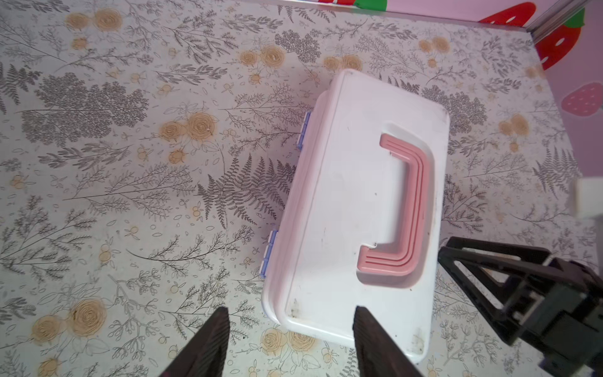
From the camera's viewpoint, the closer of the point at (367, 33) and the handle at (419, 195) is the handle at (419, 195).
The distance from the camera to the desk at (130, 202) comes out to 0.283m.
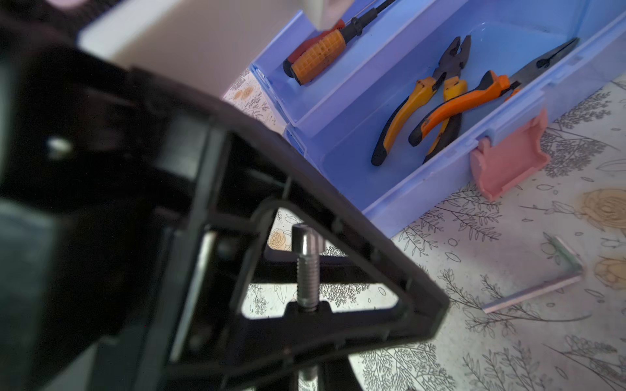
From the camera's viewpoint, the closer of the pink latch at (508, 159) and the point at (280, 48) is the pink latch at (508, 159).
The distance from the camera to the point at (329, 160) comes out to 0.288m.
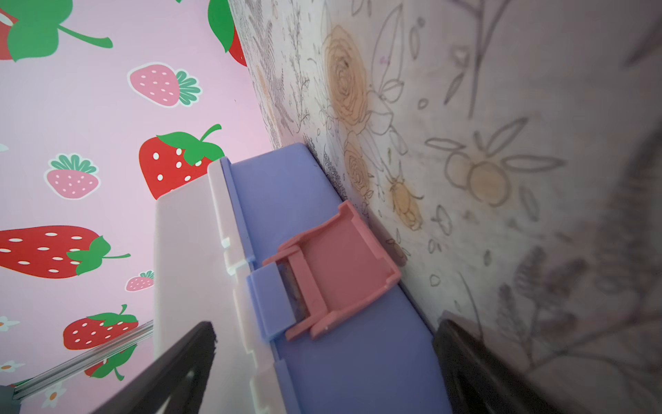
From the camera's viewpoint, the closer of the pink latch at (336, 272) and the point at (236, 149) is the pink latch at (336, 272).
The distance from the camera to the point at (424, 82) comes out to 0.061m.
